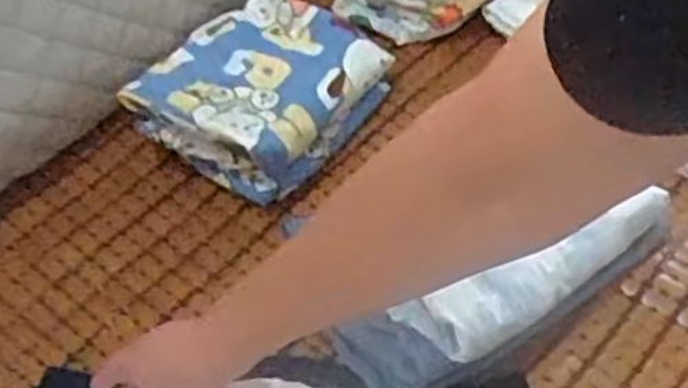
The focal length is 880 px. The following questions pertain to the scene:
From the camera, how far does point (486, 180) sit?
37.4 cm

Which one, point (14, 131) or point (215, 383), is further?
point (14, 131)

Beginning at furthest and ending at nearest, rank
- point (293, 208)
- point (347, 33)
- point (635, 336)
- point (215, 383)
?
point (347, 33)
point (293, 208)
point (635, 336)
point (215, 383)

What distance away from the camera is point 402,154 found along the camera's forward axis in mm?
415

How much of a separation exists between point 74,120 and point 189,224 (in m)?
0.155

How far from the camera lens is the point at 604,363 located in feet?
2.257

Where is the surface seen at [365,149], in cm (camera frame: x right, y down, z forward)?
(2.1, -4.2, 84.1)

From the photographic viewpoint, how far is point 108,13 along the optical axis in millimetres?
832

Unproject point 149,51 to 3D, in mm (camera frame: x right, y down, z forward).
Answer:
(-185, -136, 871)

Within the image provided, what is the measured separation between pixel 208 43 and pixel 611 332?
46.4 centimetres

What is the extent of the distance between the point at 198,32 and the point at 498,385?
17.92 inches

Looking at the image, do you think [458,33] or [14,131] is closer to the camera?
[14,131]

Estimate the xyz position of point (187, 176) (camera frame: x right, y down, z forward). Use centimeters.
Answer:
(-14.6, -1.6, 84.7)

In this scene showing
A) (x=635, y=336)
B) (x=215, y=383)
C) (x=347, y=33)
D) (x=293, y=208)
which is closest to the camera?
(x=215, y=383)

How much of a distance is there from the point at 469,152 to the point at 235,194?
0.468 metres

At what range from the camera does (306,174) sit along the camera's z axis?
2.696 ft

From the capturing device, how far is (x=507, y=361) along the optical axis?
2.254 ft

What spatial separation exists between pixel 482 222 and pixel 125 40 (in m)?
0.544

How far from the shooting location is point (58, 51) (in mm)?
806

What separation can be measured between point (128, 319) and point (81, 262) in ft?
0.257

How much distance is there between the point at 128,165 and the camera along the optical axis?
85.9 cm

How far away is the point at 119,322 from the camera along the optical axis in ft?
2.444
